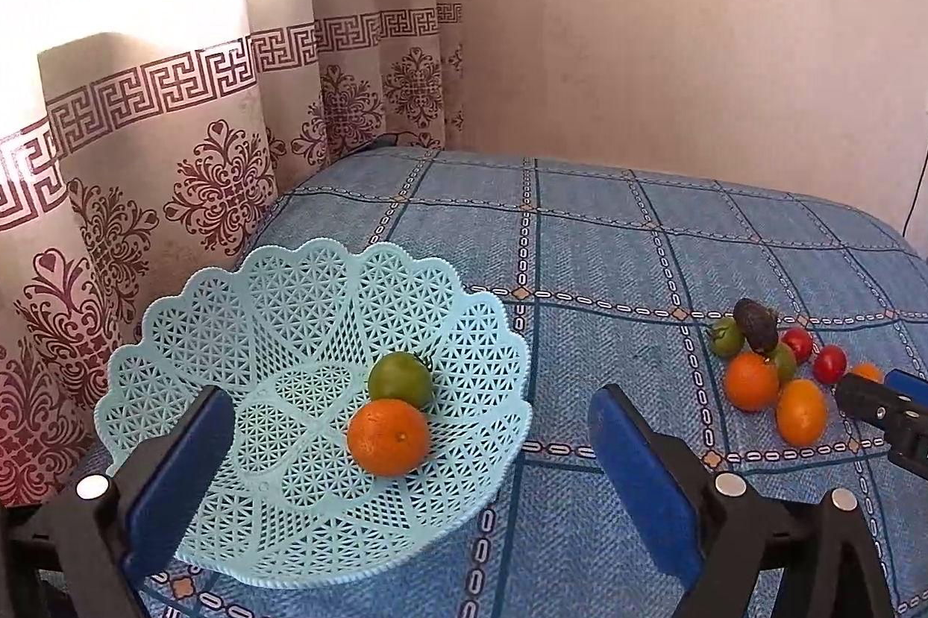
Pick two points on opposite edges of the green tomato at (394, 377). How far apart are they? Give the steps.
Physical size ≈ 3.4 cm
Endpoints: (369, 372), (433, 385)
Size in the image = √((433 − 369)² + (385 − 372)²) = 65 px
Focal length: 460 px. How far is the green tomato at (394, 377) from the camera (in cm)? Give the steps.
Depth = focal length × physical size / size in the image = 460 × 3.4 / 65 = 24.1 cm
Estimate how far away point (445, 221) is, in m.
0.411
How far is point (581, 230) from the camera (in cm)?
39.4
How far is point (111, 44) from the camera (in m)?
0.297
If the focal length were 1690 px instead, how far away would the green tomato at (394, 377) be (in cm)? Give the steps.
Depth = focal length × physical size / size in the image = 1690 × 3.4 / 65 = 88.4 cm
